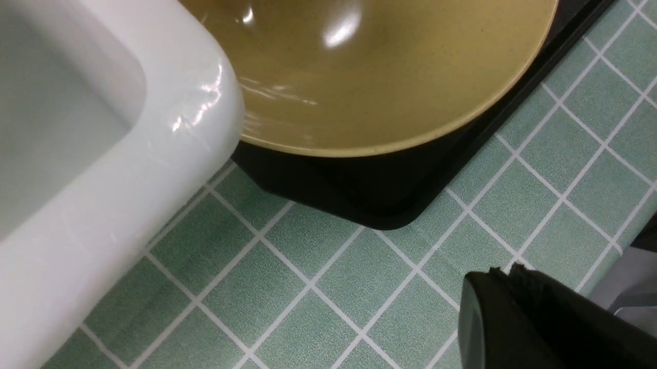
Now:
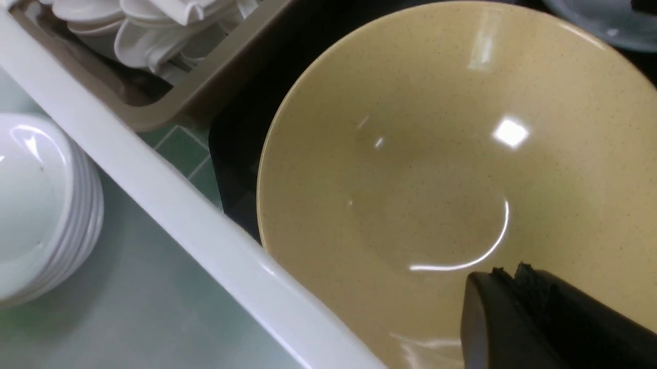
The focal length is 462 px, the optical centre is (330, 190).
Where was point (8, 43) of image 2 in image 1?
out of view
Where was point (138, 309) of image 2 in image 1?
out of view
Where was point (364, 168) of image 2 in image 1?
out of view
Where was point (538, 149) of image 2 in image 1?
out of view
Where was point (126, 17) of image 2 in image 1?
out of view
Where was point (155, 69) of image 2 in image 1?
out of view
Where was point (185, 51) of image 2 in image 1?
out of view
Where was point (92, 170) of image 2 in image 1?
out of view
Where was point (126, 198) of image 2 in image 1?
out of view
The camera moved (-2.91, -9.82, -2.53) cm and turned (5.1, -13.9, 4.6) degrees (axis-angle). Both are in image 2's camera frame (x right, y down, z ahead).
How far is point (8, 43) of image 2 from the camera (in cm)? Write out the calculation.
Same point in image 1: out of view, so can't triangulate
Depth by eye ≈ 23.2 cm
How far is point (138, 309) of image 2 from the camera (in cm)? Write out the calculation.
Same point in image 1: out of view, so can't triangulate
Depth by eye ≈ 32.9 cm
